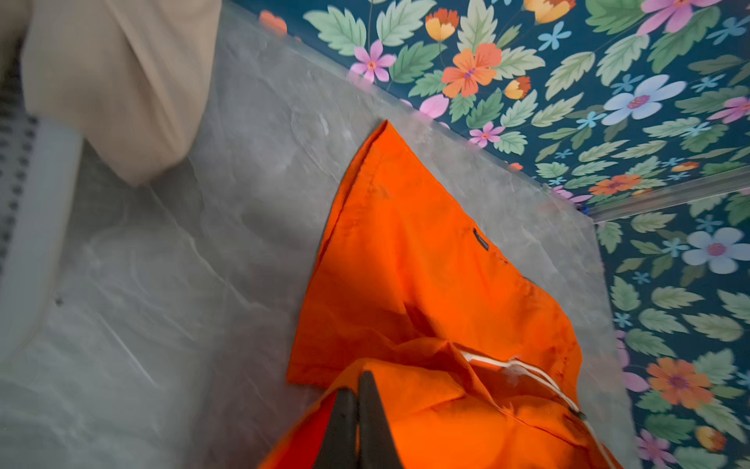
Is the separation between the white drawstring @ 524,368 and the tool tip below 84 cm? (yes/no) yes
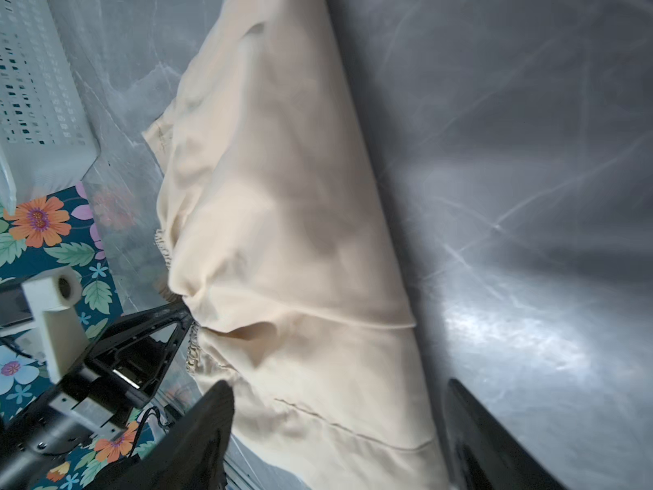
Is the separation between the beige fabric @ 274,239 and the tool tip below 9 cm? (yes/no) yes
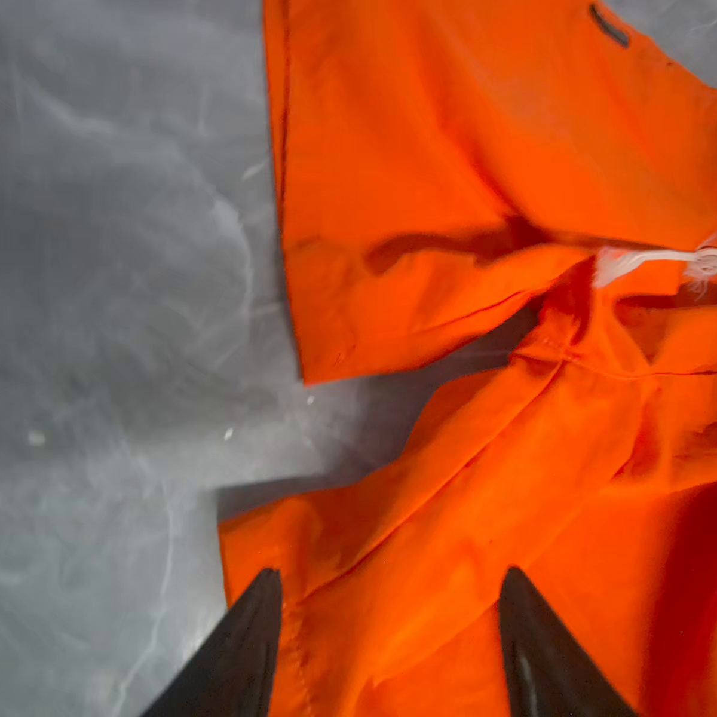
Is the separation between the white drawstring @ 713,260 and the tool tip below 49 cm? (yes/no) yes
